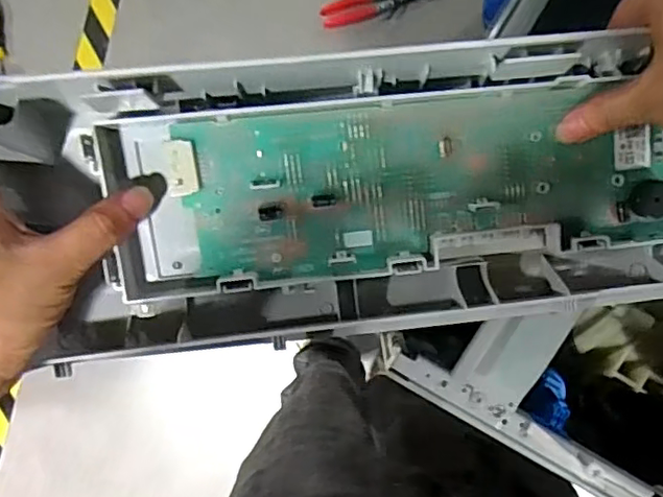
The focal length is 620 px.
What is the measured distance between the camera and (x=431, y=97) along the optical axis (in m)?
0.329

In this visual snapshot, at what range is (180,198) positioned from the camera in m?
0.335

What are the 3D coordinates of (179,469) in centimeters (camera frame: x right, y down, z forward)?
(-30.6, 45.1, 127.0)

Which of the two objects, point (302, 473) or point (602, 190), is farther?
point (302, 473)

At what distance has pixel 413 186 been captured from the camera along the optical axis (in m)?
0.335

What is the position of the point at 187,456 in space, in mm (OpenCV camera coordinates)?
(-288, 425, 1269)

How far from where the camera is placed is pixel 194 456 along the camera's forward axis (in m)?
1.272

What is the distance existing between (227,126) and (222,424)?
106.5 cm

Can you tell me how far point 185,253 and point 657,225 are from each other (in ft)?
0.884

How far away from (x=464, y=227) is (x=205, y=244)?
0.141 metres

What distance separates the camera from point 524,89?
1.067ft

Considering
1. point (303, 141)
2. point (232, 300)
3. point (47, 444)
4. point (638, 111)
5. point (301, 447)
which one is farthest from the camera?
point (47, 444)

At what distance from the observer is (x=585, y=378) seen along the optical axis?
55.0cm

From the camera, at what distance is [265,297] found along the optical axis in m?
0.363

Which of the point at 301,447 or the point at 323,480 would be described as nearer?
the point at 323,480

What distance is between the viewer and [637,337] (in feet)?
1.697

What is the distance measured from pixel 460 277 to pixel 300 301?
97mm

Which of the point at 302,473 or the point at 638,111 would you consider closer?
the point at 638,111

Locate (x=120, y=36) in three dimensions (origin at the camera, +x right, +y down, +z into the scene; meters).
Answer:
(-0.366, -0.373, 1.165)

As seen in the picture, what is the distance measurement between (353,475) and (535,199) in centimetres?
25.9

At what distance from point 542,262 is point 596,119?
0.300 ft

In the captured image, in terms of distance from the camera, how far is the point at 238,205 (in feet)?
1.106

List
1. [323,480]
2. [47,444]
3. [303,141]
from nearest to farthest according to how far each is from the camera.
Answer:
[303,141], [323,480], [47,444]
